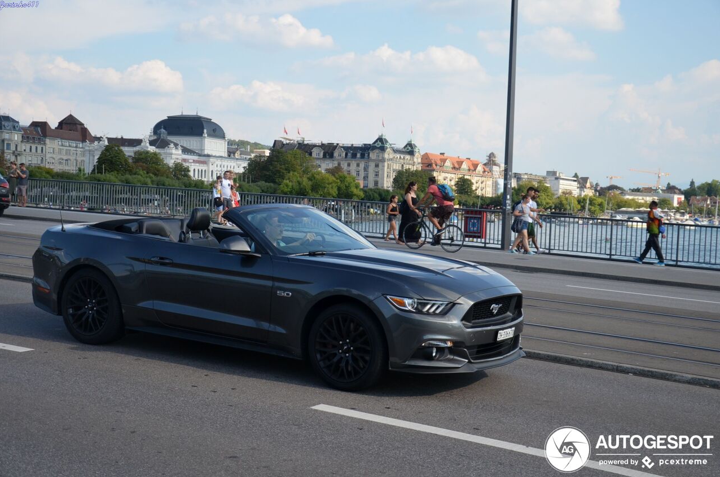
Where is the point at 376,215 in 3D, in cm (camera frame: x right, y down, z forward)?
(55, -76, 2592)

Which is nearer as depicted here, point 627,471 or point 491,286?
point 627,471

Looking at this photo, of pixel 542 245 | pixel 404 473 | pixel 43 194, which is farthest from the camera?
pixel 43 194

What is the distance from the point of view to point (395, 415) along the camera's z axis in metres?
5.36

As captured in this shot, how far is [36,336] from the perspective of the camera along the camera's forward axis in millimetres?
7599

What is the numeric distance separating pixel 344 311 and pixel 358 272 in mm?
322

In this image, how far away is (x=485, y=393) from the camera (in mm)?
6040

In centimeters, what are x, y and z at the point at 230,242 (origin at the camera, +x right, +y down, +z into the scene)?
(-105, 3, 633)

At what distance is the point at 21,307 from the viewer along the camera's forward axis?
9.25 meters

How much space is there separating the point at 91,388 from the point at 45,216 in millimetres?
22615

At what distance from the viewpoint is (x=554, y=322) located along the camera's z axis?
31.7 feet

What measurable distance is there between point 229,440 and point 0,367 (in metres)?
2.68

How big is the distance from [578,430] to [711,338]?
472 cm

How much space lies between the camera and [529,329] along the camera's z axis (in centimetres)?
899

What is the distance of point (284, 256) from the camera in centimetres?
634

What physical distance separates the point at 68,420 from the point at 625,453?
3477 mm

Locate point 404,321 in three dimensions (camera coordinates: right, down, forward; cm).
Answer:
(32, 60, 565)

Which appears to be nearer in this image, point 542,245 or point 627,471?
point 627,471

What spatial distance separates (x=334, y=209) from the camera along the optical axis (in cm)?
2639

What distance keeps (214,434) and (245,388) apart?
1.15 meters

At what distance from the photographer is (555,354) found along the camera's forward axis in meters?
7.51

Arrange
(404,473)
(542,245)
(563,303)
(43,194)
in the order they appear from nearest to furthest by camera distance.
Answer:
(404,473) < (563,303) < (542,245) < (43,194)

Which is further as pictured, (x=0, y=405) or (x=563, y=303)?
(x=563, y=303)
